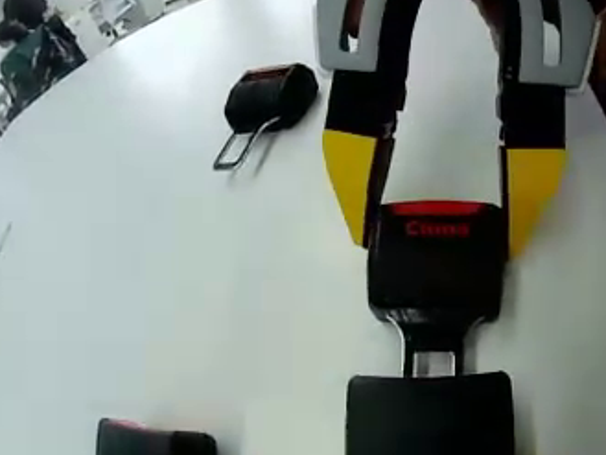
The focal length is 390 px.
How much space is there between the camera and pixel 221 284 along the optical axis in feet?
0.619

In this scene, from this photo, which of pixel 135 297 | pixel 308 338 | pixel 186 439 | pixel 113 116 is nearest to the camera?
pixel 186 439

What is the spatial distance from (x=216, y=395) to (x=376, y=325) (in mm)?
77

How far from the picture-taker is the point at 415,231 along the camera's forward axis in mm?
135

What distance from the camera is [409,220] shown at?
0.137 metres

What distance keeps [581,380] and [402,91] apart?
0.127m

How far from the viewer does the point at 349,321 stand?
15.4cm

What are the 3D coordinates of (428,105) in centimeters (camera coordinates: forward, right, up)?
(21.5, 6.9, 7.3)

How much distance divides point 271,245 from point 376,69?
9.7 cm

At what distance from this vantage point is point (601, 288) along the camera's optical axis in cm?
12.1

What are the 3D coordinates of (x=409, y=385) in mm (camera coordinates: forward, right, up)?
(101, 29, -45)

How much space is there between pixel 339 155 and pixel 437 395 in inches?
3.54

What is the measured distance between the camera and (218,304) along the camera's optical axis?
183mm

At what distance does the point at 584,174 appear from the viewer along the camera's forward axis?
153 millimetres

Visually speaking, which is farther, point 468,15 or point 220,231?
point 468,15

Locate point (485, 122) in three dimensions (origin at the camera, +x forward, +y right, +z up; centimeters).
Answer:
(19.3, 9.6, 6.1)

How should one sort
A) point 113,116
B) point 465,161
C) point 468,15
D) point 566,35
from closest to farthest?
point 566,35
point 465,161
point 468,15
point 113,116

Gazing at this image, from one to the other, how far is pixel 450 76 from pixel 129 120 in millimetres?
294

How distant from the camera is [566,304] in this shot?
123 millimetres

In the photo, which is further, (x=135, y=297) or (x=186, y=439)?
(x=135, y=297)

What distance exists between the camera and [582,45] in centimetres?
9.5

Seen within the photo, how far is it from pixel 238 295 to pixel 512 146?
0.133 metres

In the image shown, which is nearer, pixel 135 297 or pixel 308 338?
pixel 308 338
